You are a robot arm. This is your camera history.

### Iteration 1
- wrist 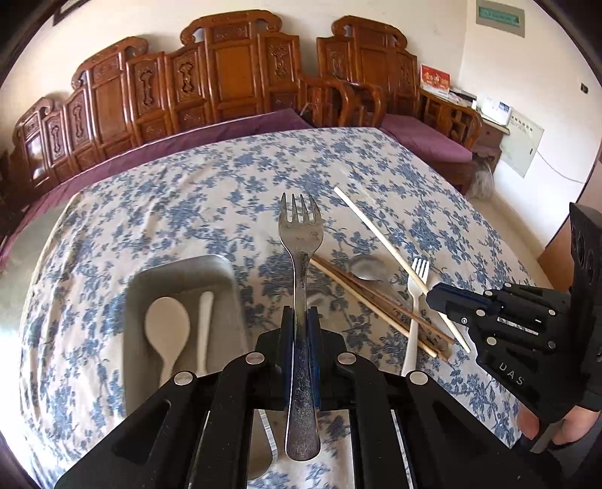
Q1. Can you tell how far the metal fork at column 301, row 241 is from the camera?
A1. 13.9 cm

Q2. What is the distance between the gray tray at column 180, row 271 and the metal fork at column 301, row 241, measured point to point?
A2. 15.7 cm

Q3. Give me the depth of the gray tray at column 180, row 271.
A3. 22.5 cm

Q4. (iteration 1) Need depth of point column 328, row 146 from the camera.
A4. 51.7 cm


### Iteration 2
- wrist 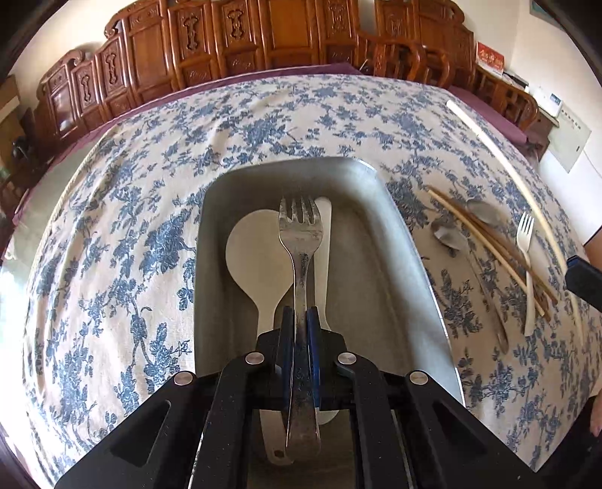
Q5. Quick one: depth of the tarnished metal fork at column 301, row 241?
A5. 13.8 cm

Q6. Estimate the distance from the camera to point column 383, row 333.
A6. 14.7 cm

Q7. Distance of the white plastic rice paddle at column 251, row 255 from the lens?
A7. 15.6 cm

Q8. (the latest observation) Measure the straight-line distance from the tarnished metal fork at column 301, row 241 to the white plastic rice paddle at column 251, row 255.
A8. 3.9 cm

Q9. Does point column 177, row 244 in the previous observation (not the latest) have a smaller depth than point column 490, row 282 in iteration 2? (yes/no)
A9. No

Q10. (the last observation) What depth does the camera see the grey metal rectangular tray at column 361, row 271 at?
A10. 17.2 cm

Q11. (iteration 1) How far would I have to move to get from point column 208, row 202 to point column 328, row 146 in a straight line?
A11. 32.2 cm

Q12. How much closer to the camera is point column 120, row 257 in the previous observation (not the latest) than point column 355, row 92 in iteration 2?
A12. 8.1 cm

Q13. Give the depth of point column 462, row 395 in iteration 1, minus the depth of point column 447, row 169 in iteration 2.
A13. -6.8 cm

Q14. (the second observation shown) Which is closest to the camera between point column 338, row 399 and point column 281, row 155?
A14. Point column 338, row 399

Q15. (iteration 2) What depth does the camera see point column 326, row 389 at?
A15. 6.9 cm

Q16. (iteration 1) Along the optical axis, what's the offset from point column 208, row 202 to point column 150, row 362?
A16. -18.1 cm

